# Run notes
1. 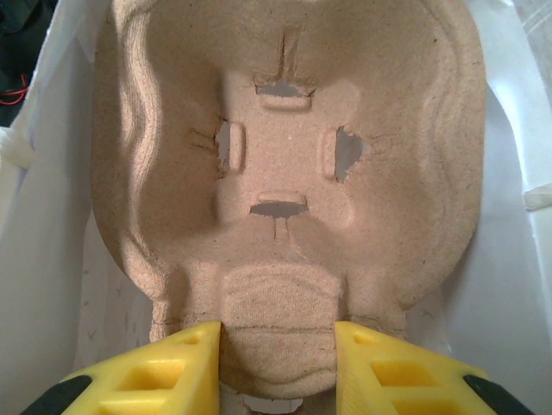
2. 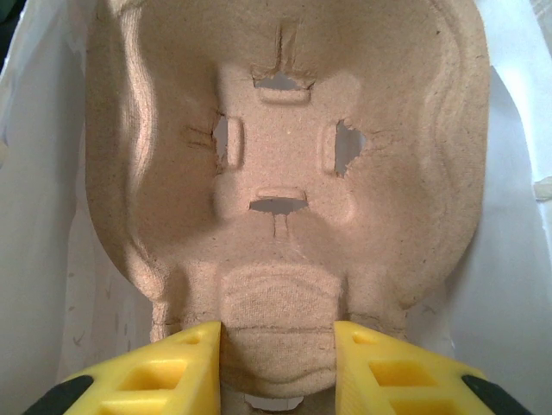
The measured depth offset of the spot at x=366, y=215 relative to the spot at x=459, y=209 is 0.8 in.
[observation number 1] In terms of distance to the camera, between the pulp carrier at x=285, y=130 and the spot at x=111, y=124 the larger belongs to the pulp carrier at x=285, y=130.
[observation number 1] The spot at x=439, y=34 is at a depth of 3.6 in.
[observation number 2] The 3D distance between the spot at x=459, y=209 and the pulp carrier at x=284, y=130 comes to 2.5 in.
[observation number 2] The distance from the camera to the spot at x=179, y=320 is 3.6 in.
